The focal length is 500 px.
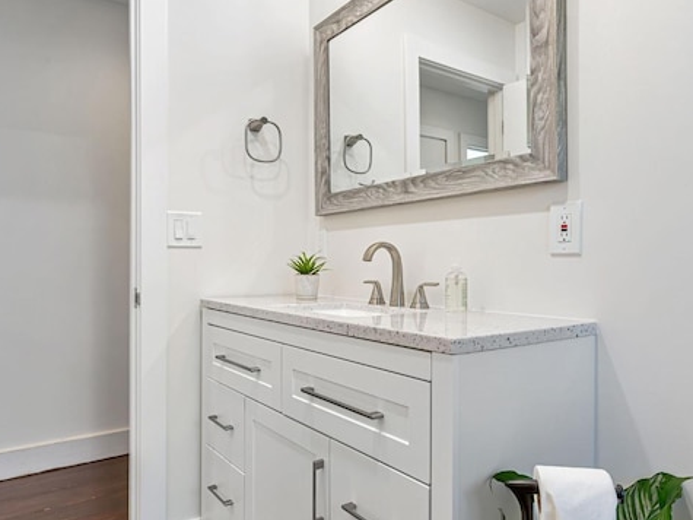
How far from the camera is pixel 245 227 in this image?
2041 mm

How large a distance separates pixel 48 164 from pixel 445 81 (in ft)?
6.74

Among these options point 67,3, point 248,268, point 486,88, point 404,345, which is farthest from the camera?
point 67,3

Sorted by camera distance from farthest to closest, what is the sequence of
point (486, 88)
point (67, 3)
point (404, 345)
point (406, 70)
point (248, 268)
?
point (67, 3) > point (248, 268) > point (406, 70) > point (486, 88) > point (404, 345)

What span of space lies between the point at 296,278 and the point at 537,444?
109 cm

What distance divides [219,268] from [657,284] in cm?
148

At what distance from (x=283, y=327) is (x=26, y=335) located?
1.80m

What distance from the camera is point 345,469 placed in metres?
1.12

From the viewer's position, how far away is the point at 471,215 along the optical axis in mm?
1447

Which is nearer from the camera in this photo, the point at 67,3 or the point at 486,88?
the point at 486,88

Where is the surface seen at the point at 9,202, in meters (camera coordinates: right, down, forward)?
(-1.61, -0.27, 2.45)

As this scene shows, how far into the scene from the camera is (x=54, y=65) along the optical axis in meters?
2.57

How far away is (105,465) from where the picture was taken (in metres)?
2.59

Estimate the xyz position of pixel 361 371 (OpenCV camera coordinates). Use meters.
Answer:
(0.03, 0.24, 1.07)

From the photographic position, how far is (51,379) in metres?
2.54

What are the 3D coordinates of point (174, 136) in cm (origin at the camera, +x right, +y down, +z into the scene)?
(-63, -45, 188)

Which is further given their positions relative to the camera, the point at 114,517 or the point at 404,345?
the point at 114,517

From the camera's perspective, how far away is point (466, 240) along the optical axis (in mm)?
1461

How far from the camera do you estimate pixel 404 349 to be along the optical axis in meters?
0.97

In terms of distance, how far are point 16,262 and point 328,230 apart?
157cm

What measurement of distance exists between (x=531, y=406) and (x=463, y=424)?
206mm

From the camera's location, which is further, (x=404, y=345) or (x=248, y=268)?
(x=248, y=268)

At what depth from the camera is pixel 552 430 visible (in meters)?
1.04
